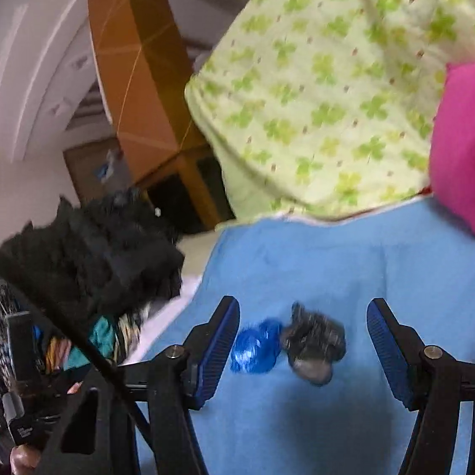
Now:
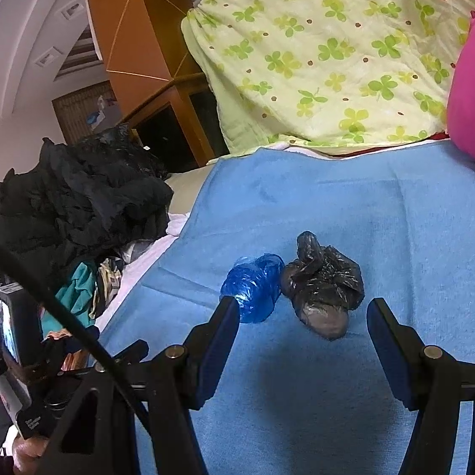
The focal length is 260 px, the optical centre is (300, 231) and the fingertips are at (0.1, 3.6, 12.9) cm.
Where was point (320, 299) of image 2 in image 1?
[309, 353]
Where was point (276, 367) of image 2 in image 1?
[276, 408]
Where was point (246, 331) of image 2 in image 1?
[252, 379]
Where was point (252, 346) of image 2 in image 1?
[256, 391]
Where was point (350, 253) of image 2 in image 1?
[337, 315]
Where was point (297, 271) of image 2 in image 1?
[291, 332]
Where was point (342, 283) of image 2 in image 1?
[326, 341]
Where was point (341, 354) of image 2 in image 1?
[329, 397]
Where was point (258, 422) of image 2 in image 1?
[261, 448]
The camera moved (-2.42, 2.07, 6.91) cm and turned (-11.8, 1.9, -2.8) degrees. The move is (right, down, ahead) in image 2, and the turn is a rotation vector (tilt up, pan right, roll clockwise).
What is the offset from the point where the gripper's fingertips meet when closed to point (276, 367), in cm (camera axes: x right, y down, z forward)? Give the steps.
Same point in image 1: (276, 408)
Lens distortion: too large to triangulate
Depth: about 23.0 cm
Right of the camera: about -2.4 cm
Down from the camera: about 13.4 cm
From the fingertips = (right, down, depth) - fingertips = (-2.4, 13.4, 23.0) - (0.1, 3.6, 12.9) = (-2.5, 9.8, 10.1) cm
Would the fingertips close on that exact spot? no
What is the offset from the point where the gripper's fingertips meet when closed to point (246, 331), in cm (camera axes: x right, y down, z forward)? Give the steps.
Same point in image 1: (252, 379)
Lens distortion: too large to triangulate
Depth: about 28.5 cm
Right of the camera: about -6.3 cm
Down from the camera: about 11.7 cm
From the fingertips = (right, down, depth) - fingertips = (-6.3, 11.7, 28.5) - (0.1, 3.6, 12.9) = (-6.4, 8.1, 15.6) cm
Would the fingertips close on that exact spot? no
